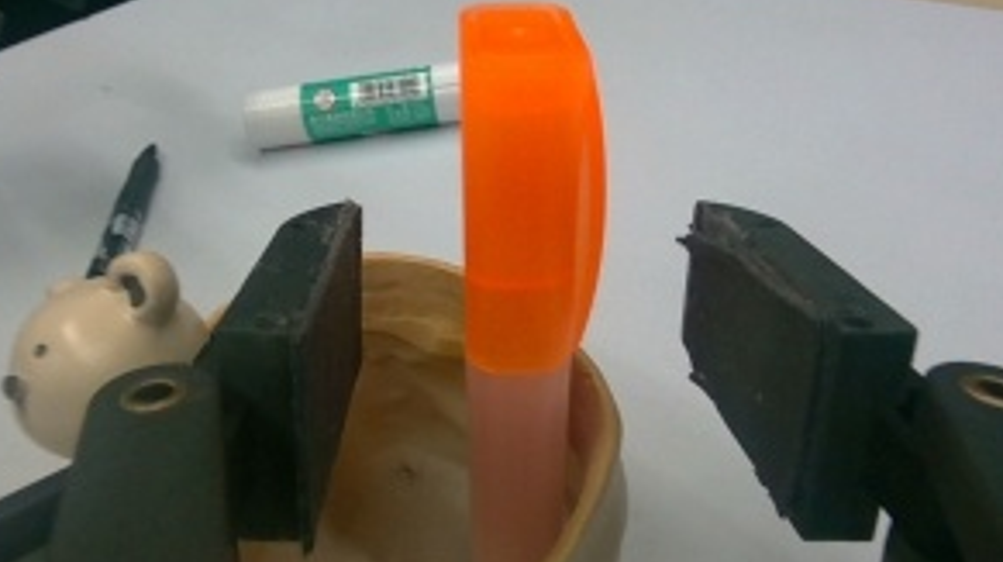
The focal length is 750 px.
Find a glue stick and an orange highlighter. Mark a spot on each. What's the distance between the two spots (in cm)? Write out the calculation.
Glue stick: at (391, 101), depth ≈ 31.0 cm
Orange highlighter: at (525, 74), depth ≈ 7.7 cm
Gap in the image plane ≈ 4.7 cm
Depth gap = 31.0 − 7.7 = 23.3 cm
Straight-line distance = √(gap in the image plane² + depth gap²) = √(4.7² + 23.3²) = 23.8 cm
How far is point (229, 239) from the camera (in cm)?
28.1
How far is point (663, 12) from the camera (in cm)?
37.9
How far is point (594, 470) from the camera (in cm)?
8.2
